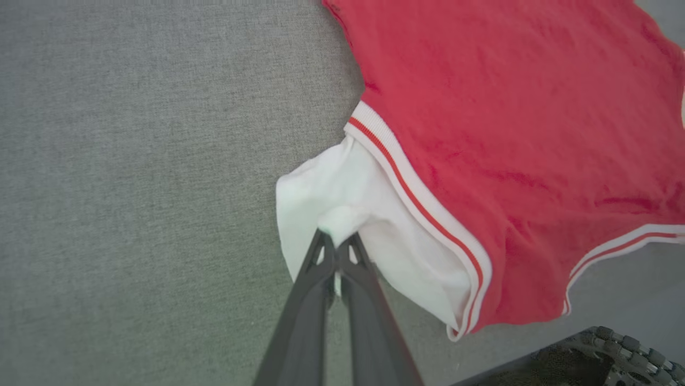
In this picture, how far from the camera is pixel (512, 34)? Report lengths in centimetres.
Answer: I'd estimate 18.6 centimetres.
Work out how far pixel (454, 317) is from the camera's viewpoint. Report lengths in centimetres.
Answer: Estimated at 13.4 centimetres.
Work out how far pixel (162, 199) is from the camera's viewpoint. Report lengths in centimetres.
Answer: About 13.7 centimetres from the camera.
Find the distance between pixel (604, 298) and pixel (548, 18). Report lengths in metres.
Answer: About 0.212 metres, straight-line.
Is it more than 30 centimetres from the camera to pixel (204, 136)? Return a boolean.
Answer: False
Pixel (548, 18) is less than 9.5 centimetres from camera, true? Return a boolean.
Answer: False
